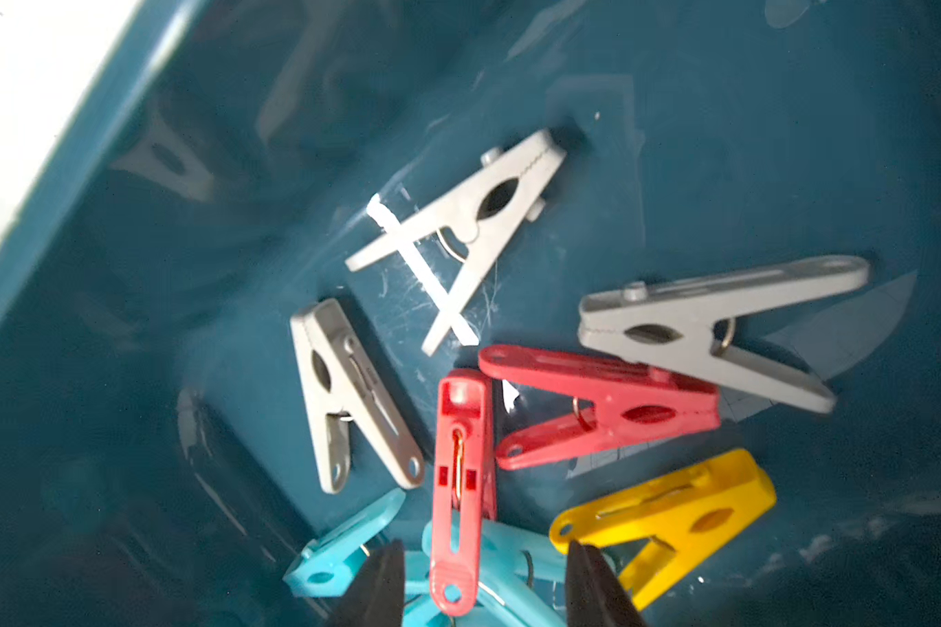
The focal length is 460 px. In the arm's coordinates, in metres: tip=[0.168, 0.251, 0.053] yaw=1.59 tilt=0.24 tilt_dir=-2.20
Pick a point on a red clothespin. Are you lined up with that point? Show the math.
Red clothespin: at (458, 495)
Going straight down, the gripper lands at: (513, 473)
Gap right in the image ≈ -0.013 m
Gap up in the image ≈ -0.004 m
Image right, in the arm's axes = (cos(yaw), sin(yaw)) = (cos(1.59), sin(1.59)) = (-0.019, 1.000)
Image up, in the arm's axes = (-sin(yaw), cos(yaw)) = (-1.000, -0.019)
Move = gap right × image right + gap up × image up = -0.013 × (-0.019, 1.000) + (-0.004) × (-1.000, -0.019) = (0.004, -0.013) m
New position = tip + move = (0.168, 0.251) + (0.004, -0.013) = (0.172, 0.238) m
Distance to move = √(0.004² + (-0.013)²) = 0.014 m
Lined up (within 0.02 m)? 0.014 < 0.02, so yes
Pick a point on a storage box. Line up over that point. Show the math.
Storage box: at (56, 254)
Going straight down, the gripper lands at: (513, 473)
Gap right in the image ≈ -0.066 m
Gap up in the image ≈ 0.062 m
Image right, in the arm's axes = (cos(yaw), sin(yaw)) = (cos(1.59), sin(1.59)) = (-0.019, 1.000)
Image up, in the arm's axes = (-sin(yaw), cos(yaw)) = (-1.000, -0.019)
Move = gap right × image right + gap up × image up = -0.066 × (-0.019, 1.000) + 0.062 × (-1.000, -0.019) = (-0.061, -0.067) m
New position = tip + move = (0.168, 0.251) + (-0.061, -0.067) = (0.107, 0.184) m
Distance to move = √((-0.061)² + (-0.067)²) = 0.091 m
Lined up to begin with (within 0.02 m)? 0.091 ≥ 0.02, so no
